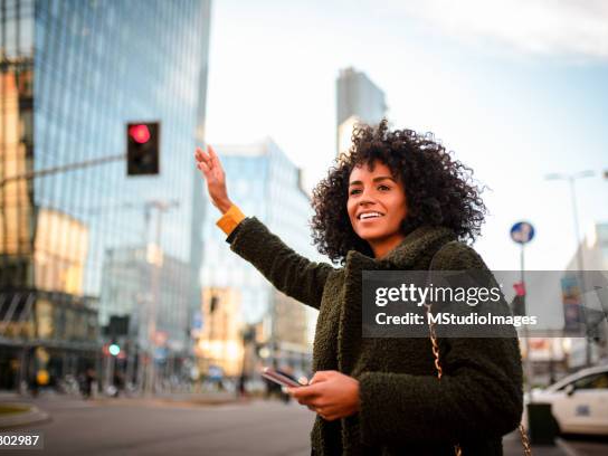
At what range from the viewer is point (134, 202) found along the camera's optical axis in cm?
5035

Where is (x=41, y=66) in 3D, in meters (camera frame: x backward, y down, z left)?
(-36.72, -10.32, 16.75)

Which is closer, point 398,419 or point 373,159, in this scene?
point 398,419

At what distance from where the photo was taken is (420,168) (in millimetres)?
2296

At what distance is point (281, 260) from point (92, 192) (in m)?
43.6

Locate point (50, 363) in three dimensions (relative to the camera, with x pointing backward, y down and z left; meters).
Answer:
(-36.50, 8.63, 16.08)

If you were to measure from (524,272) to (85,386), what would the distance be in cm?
2853

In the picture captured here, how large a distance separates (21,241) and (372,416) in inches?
1484

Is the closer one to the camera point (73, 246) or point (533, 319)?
point (533, 319)

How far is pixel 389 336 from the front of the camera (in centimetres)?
178

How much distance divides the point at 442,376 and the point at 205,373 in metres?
65.6

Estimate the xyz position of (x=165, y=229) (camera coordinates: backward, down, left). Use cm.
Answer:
(-5833, 17, 1399)

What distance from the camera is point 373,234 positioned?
7.02 feet

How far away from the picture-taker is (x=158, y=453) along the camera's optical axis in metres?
9.13

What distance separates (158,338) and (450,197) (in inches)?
1425

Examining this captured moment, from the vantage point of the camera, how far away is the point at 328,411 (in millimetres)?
1609

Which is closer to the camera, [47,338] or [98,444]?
[98,444]

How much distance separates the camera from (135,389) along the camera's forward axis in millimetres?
40245

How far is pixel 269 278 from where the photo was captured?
8.52 ft

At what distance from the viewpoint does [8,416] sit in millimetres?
13686

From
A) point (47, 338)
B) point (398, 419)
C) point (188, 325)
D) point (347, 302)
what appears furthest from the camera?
point (188, 325)

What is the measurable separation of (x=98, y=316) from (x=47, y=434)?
109 feet

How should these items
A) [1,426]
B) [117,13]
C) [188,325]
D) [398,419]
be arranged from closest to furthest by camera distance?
[398,419] < [1,426] < [117,13] < [188,325]
